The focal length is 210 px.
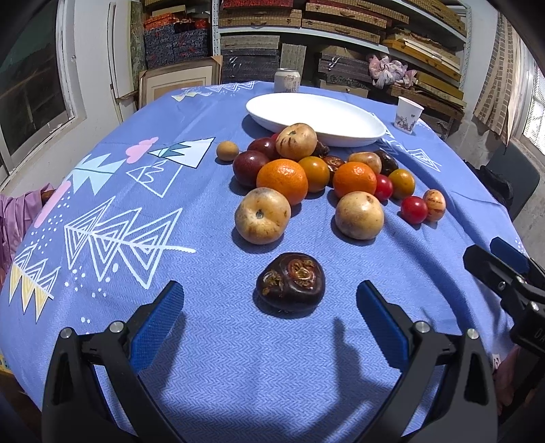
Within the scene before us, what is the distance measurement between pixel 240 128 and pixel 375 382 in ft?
1.241

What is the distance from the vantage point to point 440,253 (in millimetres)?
168

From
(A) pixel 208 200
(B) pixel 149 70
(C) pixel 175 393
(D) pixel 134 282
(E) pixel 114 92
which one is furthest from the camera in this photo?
(B) pixel 149 70

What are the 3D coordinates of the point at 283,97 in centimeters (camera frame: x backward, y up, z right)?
(-40.3, 28.2, 3.3)

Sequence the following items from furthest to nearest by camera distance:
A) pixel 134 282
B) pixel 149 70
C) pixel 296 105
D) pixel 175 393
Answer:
1. pixel 149 70
2. pixel 296 105
3. pixel 134 282
4. pixel 175 393

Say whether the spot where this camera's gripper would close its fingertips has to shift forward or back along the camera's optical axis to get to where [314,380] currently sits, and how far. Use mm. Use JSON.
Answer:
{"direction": "back", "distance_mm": 30}

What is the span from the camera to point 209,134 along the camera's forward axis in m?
0.318

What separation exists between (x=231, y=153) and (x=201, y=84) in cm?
127.8

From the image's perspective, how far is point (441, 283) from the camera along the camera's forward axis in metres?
0.137

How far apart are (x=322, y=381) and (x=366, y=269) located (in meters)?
0.095

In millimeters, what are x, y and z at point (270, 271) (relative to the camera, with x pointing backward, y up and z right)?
(-135, -30, 1)

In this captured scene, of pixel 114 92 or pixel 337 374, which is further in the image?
pixel 114 92

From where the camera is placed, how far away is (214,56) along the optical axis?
3.299ft

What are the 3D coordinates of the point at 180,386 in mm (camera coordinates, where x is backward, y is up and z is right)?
(-93, -101, -55)

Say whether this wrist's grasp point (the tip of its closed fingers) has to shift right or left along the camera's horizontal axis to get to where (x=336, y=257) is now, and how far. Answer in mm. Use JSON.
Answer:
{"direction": "right", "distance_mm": 56}

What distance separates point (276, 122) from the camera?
263 millimetres

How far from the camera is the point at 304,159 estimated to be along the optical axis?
20.8cm

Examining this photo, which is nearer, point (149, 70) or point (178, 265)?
point (178, 265)

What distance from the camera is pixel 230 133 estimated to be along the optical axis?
1.053 feet

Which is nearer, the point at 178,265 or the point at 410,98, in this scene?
the point at 178,265

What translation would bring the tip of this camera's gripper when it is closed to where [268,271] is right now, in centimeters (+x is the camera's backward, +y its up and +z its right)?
(-0.5, 0.4, 0.0)

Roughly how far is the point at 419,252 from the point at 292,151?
0.163 metres

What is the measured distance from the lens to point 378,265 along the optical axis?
0.160 meters

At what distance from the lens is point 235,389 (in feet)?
0.317

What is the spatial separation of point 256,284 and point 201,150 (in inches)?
8.83

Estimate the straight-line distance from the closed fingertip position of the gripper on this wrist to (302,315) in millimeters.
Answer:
36

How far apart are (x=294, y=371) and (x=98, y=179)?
341 mm
